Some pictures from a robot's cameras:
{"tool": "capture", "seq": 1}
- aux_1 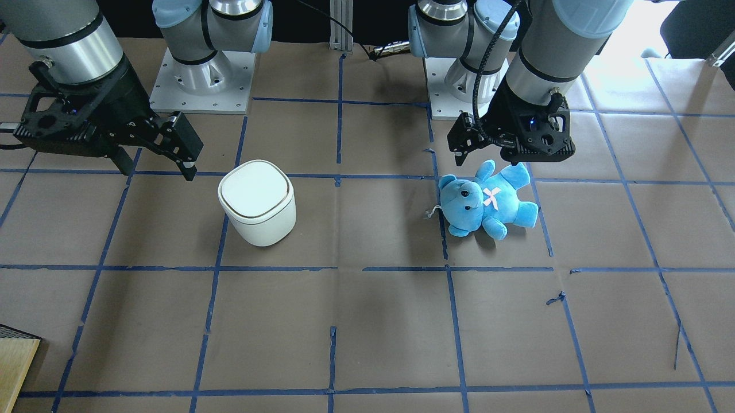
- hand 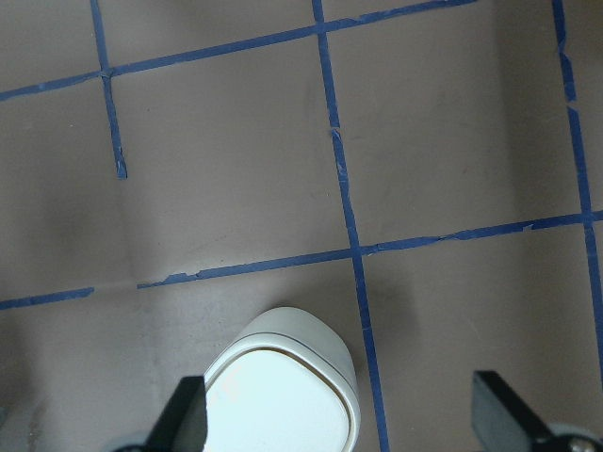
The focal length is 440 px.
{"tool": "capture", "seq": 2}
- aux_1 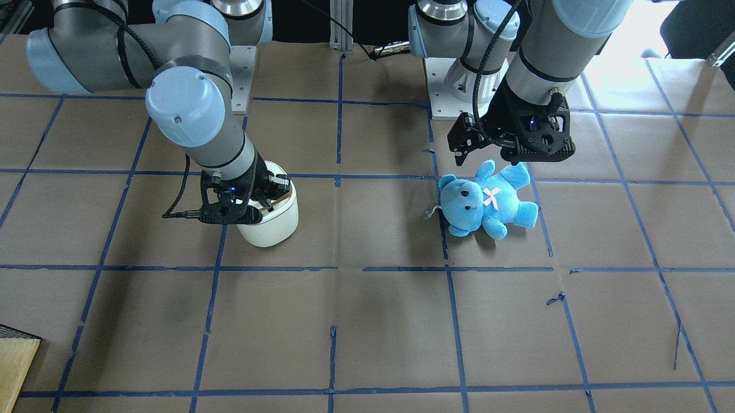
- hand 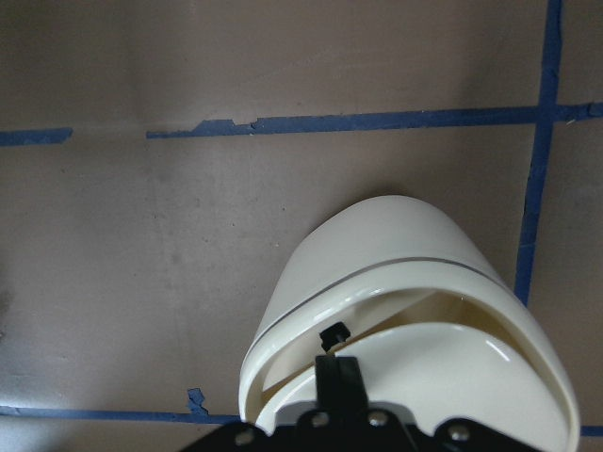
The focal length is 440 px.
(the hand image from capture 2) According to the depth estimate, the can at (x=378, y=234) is 21 cm from the camera.
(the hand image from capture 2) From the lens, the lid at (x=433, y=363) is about 17 cm away.
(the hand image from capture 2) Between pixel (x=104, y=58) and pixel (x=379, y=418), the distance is 27 cm.
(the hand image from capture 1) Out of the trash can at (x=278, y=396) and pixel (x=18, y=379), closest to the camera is the trash can at (x=278, y=396).
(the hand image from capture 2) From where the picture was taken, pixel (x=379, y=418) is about 11 cm away.
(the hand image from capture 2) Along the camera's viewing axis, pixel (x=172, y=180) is 30 cm out.
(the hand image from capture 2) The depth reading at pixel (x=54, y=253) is 33 cm.
